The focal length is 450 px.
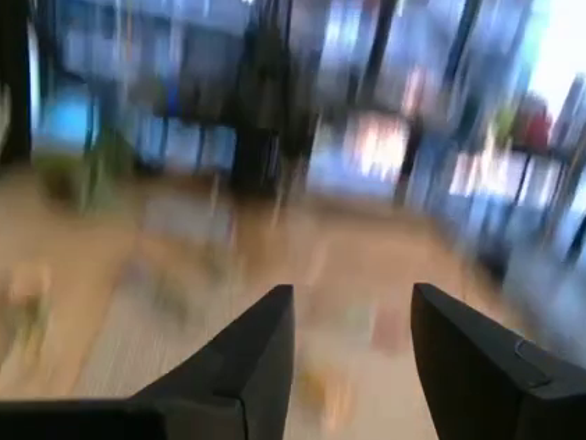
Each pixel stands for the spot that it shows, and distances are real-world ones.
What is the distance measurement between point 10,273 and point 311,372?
13.17 inches

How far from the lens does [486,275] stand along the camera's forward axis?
70.2cm

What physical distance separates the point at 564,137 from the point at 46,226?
3.397 m

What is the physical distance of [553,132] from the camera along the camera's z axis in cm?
282.3

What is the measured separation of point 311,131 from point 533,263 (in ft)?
9.765

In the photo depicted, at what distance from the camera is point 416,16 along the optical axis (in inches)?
118.42

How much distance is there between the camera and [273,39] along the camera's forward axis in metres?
0.580

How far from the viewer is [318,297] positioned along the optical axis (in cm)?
56.7

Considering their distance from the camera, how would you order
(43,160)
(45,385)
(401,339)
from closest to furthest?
(45,385) < (401,339) < (43,160)

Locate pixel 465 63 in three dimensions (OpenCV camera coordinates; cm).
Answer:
(121.2, -109.8, 312.6)

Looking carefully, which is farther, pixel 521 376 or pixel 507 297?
pixel 507 297

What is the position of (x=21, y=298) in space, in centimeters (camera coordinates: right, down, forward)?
(-27.0, 7.8, 45.3)

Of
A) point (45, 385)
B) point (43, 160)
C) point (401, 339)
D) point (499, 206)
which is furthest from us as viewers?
point (499, 206)

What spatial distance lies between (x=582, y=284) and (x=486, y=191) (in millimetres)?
893

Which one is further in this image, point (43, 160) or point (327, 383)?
point (43, 160)

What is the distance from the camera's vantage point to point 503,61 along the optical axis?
10.296ft

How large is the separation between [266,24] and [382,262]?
1.242 feet

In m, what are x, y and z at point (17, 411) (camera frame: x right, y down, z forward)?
(-0.021, 0.015, 0.035)

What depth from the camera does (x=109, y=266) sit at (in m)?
0.535

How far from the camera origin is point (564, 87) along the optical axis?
3.183 meters

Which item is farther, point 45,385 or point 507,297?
point 507,297

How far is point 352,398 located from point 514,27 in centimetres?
337.9

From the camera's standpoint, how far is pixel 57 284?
19.09 inches
